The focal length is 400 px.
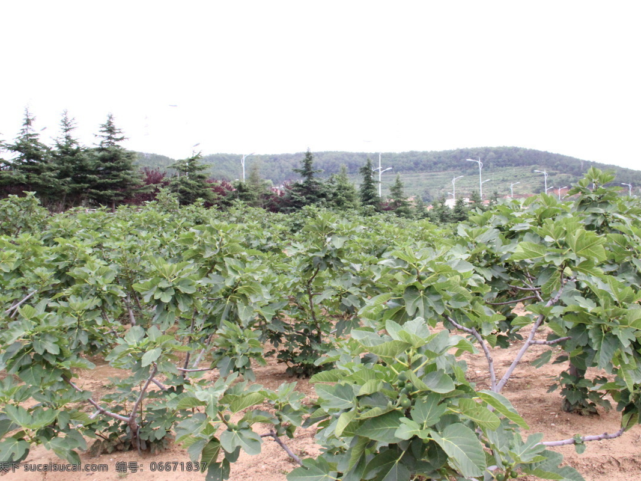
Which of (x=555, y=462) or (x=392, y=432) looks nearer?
(x=392, y=432)

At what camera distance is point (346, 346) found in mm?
1587

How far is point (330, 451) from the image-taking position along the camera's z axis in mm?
1402

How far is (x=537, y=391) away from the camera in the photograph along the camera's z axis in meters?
3.88

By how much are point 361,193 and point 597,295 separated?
2817 cm

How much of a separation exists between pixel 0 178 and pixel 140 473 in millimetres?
23816

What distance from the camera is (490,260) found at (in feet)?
7.91

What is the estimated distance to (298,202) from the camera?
948 inches

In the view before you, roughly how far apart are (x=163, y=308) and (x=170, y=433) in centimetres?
109

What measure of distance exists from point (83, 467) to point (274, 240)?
11.1ft

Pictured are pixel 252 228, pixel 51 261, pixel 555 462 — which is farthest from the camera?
pixel 252 228

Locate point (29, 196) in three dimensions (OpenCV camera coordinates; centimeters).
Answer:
(-457, -69, 644)

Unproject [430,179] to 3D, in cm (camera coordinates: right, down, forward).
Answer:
(2147, -1189, 7823)

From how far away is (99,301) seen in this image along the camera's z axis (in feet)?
8.88

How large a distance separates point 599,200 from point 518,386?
2.01m

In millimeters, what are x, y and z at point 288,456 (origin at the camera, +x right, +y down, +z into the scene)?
(-231, 1547, 2906)

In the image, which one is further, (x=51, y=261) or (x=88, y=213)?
(x=88, y=213)

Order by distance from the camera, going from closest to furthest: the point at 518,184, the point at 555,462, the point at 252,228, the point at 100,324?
1. the point at 555,462
2. the point at 100,324
3. the point at 252,228
4. the point at 518,184

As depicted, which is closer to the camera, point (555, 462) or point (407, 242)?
point (555, 462)

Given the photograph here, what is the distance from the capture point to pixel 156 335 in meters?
2.27

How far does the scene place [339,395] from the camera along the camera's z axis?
110 cm

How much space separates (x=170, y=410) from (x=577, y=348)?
2336 mm

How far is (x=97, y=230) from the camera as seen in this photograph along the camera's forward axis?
5.81 metres
